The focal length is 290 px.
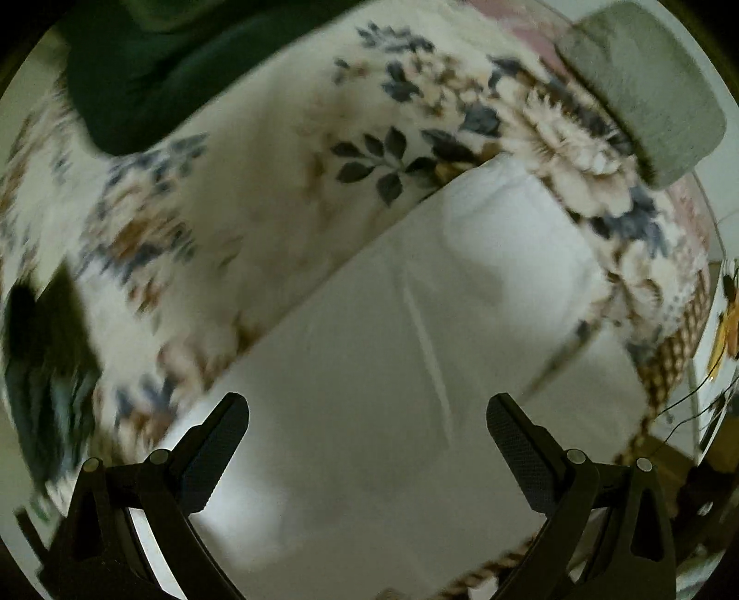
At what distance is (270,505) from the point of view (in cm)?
10.9

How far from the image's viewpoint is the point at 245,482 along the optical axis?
4.27 inches

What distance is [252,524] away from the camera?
0.11 m

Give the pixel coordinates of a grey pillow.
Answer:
(647, 93)

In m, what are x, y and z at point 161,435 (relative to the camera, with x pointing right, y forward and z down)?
(-0.115, 0.114, 0.069)

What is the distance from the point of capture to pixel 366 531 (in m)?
0.10

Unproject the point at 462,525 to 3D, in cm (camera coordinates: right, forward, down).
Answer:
(4.5, 10.3, 10.4)

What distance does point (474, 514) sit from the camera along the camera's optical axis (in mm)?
104

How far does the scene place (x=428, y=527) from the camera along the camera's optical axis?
0.10 meters

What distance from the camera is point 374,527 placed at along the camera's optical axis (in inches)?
4.11

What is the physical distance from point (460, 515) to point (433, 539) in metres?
0.02

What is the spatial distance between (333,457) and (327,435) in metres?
0.01
